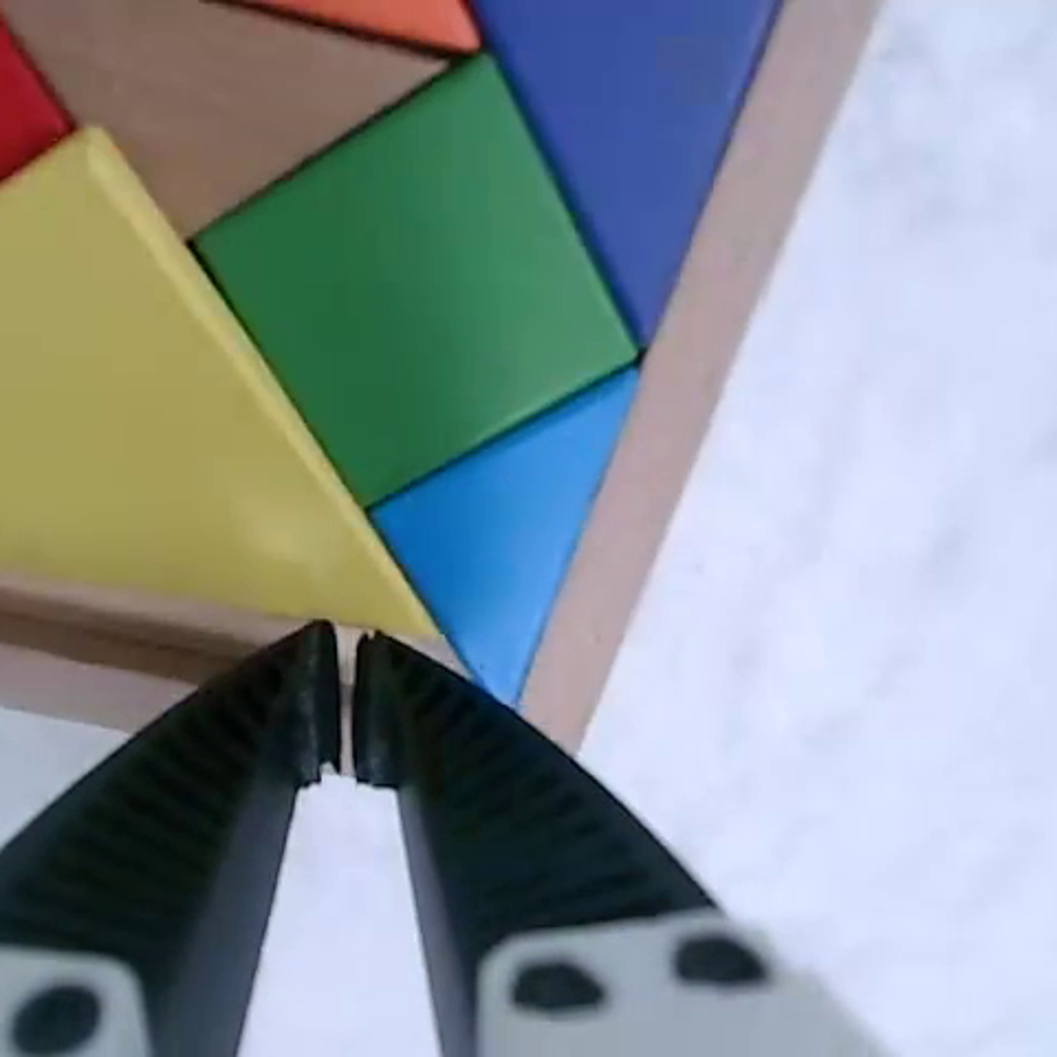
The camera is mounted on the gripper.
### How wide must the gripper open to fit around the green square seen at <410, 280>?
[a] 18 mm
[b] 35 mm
[b] 35 mm

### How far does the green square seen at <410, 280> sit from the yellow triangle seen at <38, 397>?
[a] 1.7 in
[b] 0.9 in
[a] 1.7 in

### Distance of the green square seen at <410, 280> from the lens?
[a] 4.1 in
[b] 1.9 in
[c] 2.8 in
[a] 4.1 in

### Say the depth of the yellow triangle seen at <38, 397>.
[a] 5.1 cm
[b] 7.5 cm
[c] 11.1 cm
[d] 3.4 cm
[c] 11.1 cm

